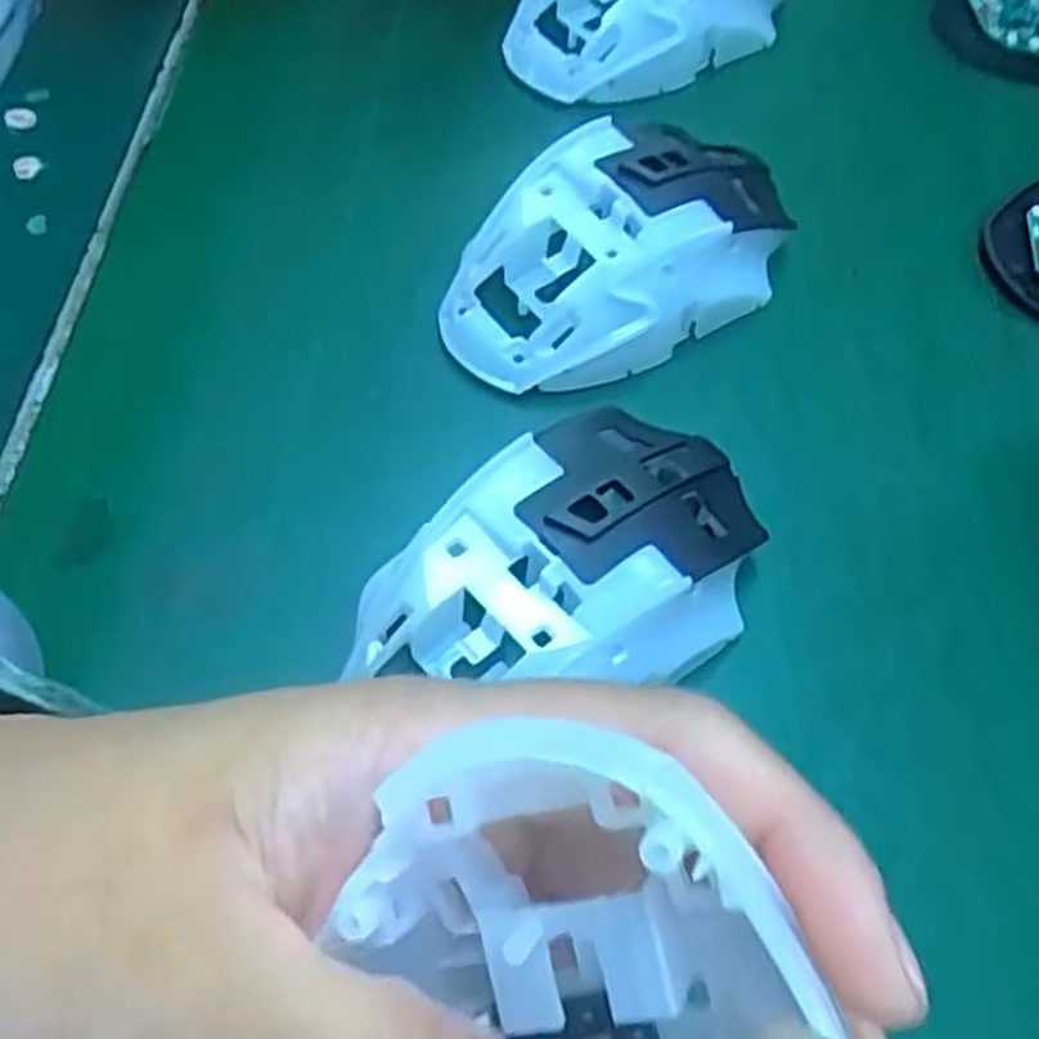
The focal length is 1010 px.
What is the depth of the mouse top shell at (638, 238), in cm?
29.2
